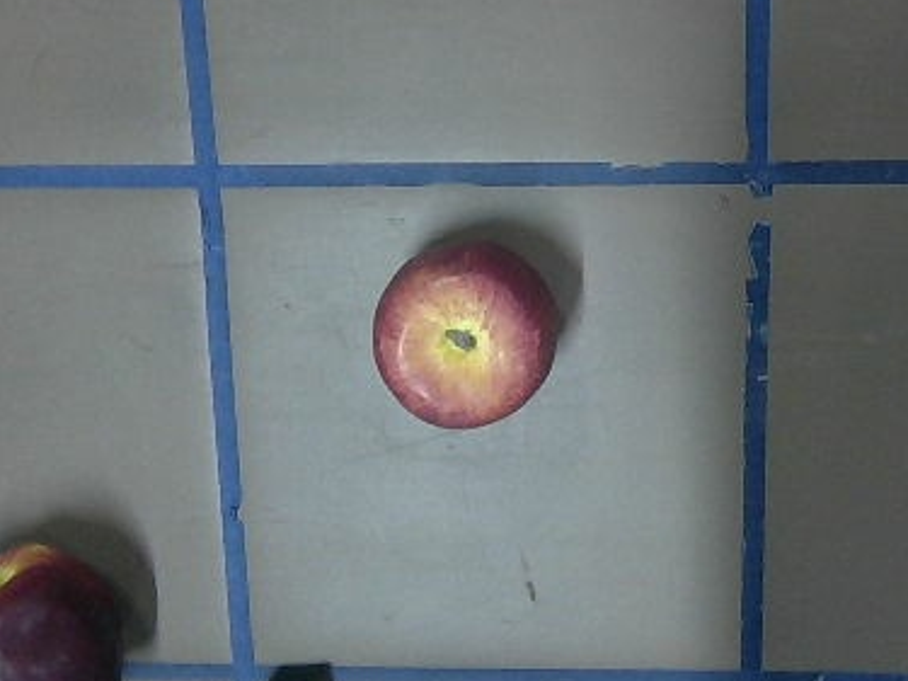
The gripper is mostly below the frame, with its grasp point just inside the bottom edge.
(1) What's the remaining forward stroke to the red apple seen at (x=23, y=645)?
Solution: 29.3 cm
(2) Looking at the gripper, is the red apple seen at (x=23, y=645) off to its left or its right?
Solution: Left
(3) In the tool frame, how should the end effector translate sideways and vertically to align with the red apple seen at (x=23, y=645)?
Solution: Left: 25.0 cm; down: 13.1 cm
